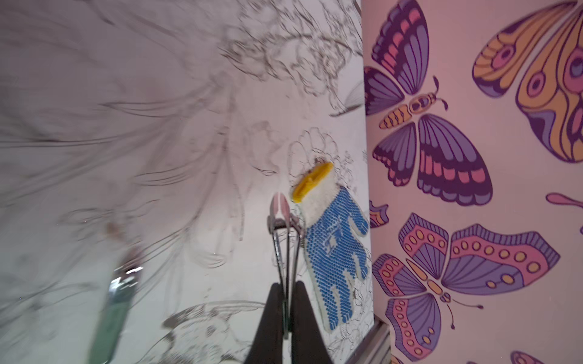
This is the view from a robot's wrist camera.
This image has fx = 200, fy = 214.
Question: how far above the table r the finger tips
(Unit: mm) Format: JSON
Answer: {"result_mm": 96}

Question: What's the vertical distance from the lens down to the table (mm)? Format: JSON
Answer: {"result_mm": 165}

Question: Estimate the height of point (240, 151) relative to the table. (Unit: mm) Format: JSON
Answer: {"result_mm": 0}

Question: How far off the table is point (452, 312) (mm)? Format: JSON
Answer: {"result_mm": 106}

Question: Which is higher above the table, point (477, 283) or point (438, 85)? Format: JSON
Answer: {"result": "point (477, 283)"}

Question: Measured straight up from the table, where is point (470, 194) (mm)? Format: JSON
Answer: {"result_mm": 130}

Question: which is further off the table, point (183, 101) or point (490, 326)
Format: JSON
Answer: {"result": "point (490, 326)"}

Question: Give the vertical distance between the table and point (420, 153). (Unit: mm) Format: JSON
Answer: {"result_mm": 70}

